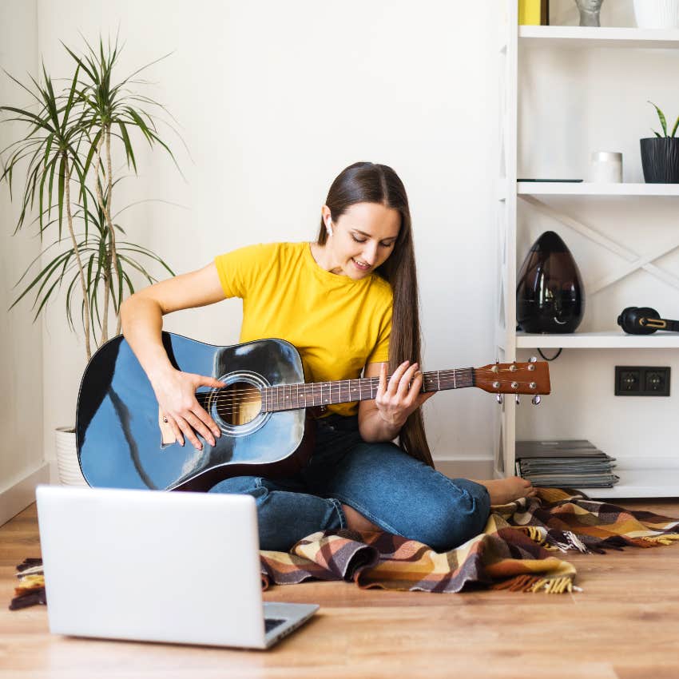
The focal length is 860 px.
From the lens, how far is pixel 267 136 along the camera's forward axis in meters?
2.45

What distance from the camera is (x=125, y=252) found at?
8.14ft

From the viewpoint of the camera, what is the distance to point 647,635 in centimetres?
137

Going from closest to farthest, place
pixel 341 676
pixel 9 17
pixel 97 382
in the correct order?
pixel 341 676
pixel 97 382
pixel 9 17

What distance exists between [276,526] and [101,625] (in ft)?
1.65

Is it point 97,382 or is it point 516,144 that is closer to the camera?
point 97,382

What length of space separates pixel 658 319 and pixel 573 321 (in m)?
0.22

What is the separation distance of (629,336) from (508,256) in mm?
384

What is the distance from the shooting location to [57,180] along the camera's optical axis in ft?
7.84

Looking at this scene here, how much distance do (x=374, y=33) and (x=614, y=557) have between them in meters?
1.53

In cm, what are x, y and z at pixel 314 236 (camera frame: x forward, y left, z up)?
(248, 7, 29)

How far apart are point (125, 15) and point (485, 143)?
1073 mm

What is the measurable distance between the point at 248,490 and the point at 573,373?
120cm

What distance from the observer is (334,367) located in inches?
74.8

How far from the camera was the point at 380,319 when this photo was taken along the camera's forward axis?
76.3 inches

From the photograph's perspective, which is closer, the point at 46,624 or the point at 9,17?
the point at 46,624

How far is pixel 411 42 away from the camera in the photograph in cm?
244

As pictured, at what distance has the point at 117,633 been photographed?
131 cm

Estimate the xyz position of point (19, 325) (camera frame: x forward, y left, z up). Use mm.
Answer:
(2354, 872, 38)

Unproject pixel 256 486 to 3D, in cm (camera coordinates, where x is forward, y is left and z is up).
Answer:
(175, 17, -30)

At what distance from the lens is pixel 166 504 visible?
1205mm

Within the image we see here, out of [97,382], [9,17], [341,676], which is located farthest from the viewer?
[9,17]
